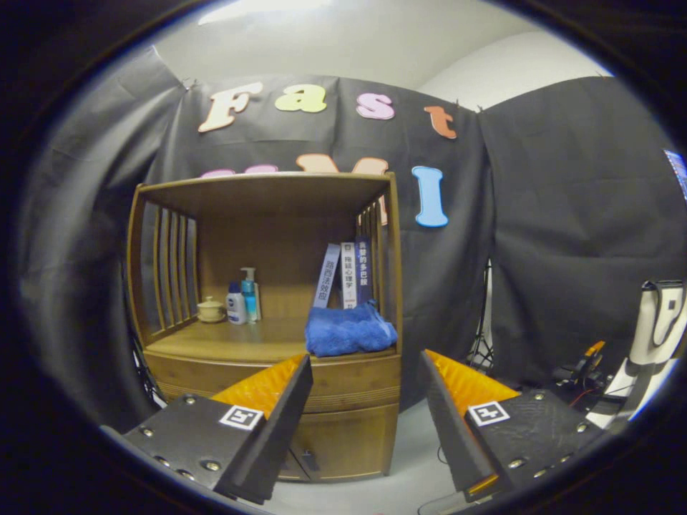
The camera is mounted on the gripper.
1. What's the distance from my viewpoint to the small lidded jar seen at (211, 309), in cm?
That's 59.2cm.
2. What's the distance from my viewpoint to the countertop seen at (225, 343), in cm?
That's 44.7cm.
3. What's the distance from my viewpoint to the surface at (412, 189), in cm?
That's 89.8cm.
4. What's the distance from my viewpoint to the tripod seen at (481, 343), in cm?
That's 111.4cm.
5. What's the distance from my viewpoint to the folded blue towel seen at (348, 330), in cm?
That's 40.3cm.
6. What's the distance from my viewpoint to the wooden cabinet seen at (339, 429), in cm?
That's 38.2cm.
